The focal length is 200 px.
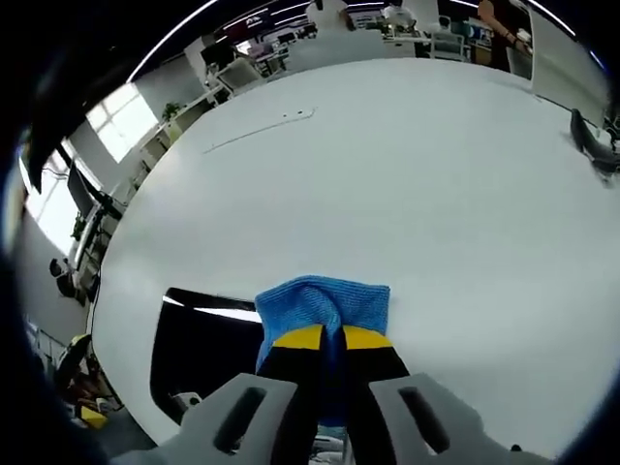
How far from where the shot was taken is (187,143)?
21.95 inches

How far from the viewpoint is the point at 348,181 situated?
0.210 metres

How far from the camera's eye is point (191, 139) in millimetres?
567

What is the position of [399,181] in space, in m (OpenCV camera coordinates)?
(0.080, -0.055, 0.191)

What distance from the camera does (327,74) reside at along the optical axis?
1.794ft

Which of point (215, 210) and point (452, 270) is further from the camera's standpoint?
point (215, 210)

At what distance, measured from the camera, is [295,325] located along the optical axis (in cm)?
11.6

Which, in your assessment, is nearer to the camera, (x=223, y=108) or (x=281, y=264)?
(x=281, y=264)

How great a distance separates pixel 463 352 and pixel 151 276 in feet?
1.247

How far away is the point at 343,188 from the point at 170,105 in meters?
4.823

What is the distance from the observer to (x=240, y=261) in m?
0.191

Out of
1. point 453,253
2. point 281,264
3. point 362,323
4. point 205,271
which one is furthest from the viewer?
point 205,271

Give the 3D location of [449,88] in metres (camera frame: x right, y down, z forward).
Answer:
(0.301, -0.344, 0.308)

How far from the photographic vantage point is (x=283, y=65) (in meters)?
1.951

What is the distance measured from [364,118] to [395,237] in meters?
0.227

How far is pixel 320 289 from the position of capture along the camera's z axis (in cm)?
11.2

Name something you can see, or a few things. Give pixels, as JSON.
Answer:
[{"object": "mirror", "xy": [208, 354]}, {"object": "thin cable", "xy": [257, 131]}]

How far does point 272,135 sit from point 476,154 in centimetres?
33.1
